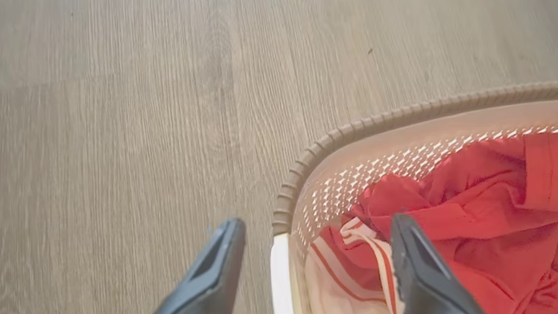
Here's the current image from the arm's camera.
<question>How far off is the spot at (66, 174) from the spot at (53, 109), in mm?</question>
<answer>The distance is about 76 mm.</answer>
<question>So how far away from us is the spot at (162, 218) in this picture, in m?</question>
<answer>Approximately 0.368 m.</answer>
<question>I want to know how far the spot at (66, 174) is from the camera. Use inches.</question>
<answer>I'd say 15.3 in.</answer>
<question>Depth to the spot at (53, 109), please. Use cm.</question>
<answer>Close to 41.3 cm.</answer>
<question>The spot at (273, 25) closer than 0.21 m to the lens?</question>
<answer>no</answer>
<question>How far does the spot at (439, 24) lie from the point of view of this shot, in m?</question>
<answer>0.429 m or so.</answer>
